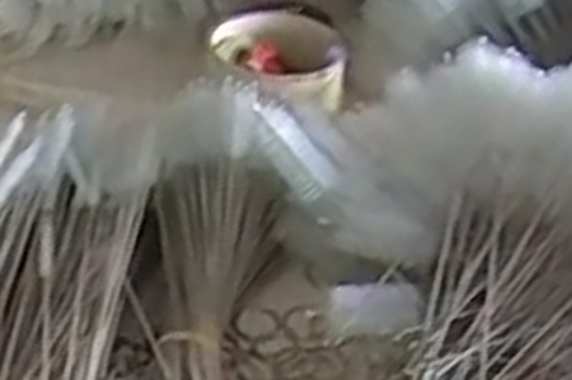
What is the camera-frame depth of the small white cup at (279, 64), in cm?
72.6
